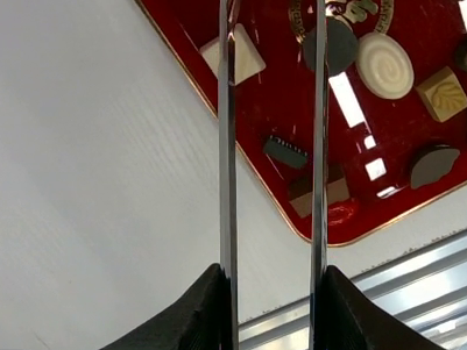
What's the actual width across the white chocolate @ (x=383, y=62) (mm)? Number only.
26
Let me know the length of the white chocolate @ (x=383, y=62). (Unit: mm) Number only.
37
